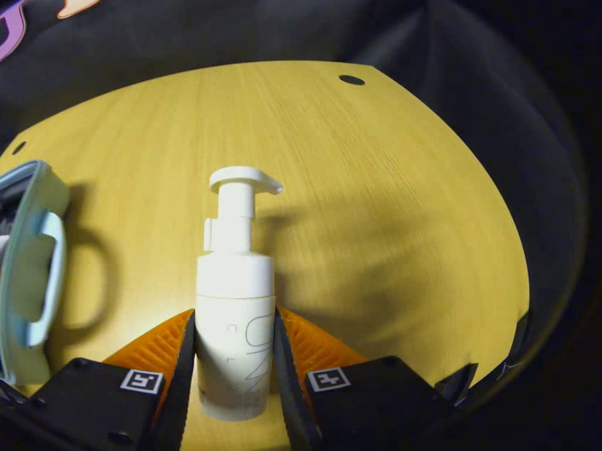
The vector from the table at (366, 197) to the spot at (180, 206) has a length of 196 mm.
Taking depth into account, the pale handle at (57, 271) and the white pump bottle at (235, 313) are 148 mm apart.
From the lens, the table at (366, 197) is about 245 mm away.
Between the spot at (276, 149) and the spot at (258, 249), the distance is 142 mm.
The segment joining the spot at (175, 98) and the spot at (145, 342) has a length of 425 mm.
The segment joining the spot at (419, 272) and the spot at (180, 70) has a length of 660 mm.
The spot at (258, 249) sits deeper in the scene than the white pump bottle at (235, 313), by 93 mm.
